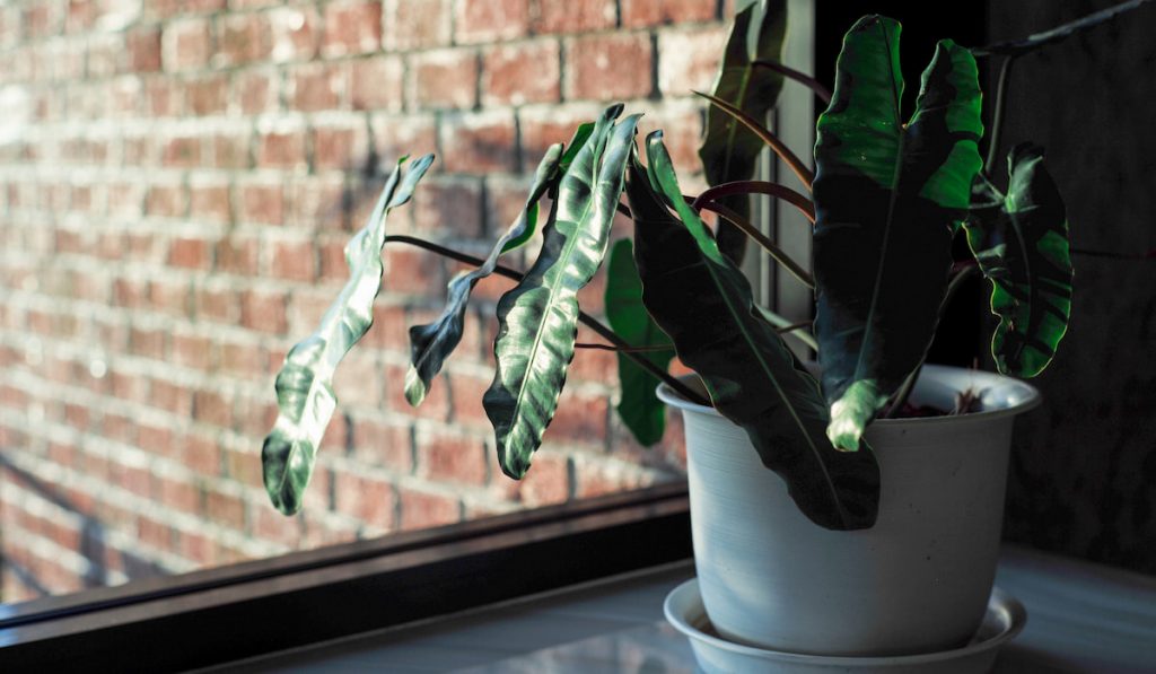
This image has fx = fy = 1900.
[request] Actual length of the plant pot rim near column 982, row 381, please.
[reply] End to end, the plant pot rim near column 982, row 381 spans about 21.5 centimeters.
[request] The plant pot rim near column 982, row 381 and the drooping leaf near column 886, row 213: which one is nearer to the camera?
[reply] Measured from the camera, the closer of the plant pot rim near column 982, row 381 and the drooping leaf near column 886, row 213 is the drooping leaf.
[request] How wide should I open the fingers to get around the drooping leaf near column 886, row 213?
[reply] Edge to edge, the drooping leaf near column 886, row 213 spans 6.3 centimeters.
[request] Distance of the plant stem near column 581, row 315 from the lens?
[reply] The distance from the camera to the plant stem near column 581, row 315 is 103.1 centimeters.
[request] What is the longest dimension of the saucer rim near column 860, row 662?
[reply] The real-world length of the saucer rim near column 860, row 662 comes to approximately 19.6 centimeters.
